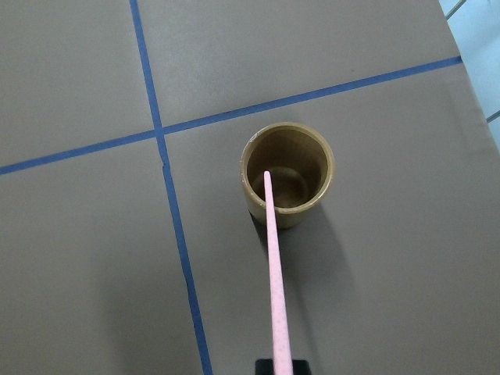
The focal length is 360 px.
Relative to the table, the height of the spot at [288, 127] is 12.7cm.
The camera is 43.4cm above the table.
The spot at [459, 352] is 0.0cm above the table.
